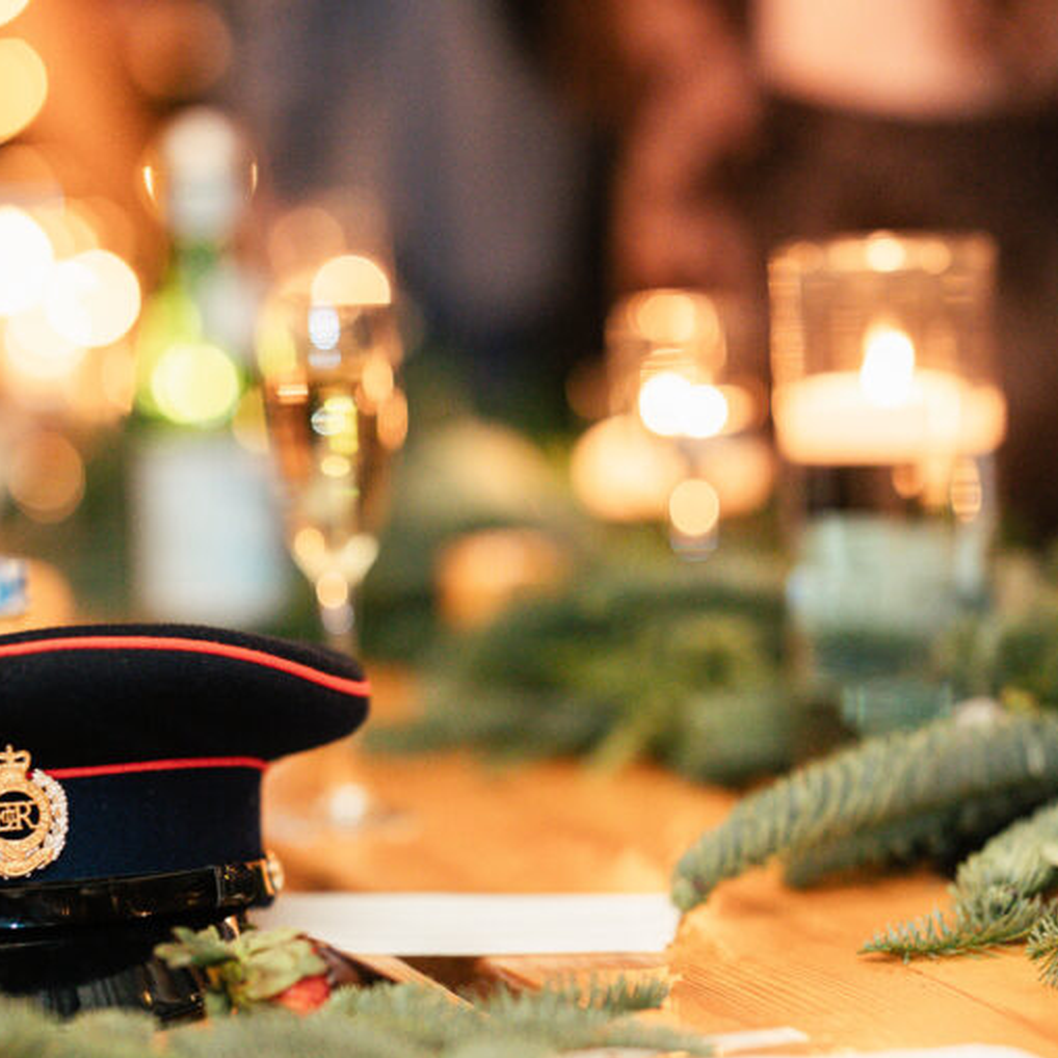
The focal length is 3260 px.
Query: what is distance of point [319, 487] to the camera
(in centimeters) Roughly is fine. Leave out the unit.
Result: 143
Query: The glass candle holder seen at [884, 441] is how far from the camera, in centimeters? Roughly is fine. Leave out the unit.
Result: 138
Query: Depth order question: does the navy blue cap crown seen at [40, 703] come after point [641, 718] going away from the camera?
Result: Nope.
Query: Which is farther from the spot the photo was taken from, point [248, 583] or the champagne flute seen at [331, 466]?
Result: point [248, 583]
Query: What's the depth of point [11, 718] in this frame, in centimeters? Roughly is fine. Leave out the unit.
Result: 110
